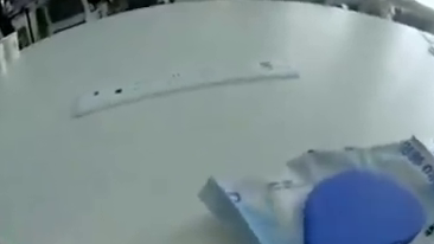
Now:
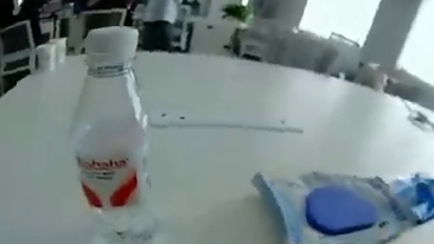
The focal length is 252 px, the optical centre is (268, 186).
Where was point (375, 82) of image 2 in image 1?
[382, 10]
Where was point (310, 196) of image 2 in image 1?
[309, 201]
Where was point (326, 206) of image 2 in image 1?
[338, 217]
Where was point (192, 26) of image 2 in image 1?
out of view
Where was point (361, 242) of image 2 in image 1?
out of view
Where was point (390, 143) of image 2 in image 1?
[417, 83]
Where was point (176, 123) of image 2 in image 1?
[113, 103]
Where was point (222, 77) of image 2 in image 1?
[191, 24]
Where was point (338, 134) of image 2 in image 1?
[349, 75]
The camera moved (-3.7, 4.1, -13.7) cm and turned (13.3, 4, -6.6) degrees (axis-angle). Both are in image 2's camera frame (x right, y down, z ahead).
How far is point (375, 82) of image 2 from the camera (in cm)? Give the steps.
In image 1: (382, 10)
Lens distortion: too large to triangulate
Estimated depth: about 188.9 cm
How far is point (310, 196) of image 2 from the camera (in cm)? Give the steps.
In image 1: (309, 201)
Lens distortion: small
Corrected for the turn = (309, 201) rotated by (-13.3, -4, 6.6) degrees = (287, 265)
Parallax in y = 265 - 196 = 69 px
Pixels from centre = 265 - 186 = 79 px
Depth = (focal length * move down - pixels from centre * move ahead) / parallax = (252 * 4.1 - 79 * (-13.7)) / 69 = (1033.2 - (-1082.3)) / 69 = 2115.5 / 69 = 30.7 cm
